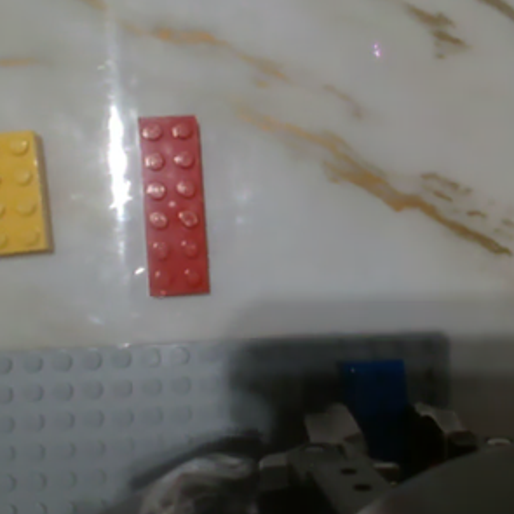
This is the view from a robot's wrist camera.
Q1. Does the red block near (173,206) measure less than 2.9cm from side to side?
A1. yes

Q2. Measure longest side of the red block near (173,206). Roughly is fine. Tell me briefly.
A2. My estimate is 5cm.

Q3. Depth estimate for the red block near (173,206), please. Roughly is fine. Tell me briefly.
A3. Its depth is about 22cm.

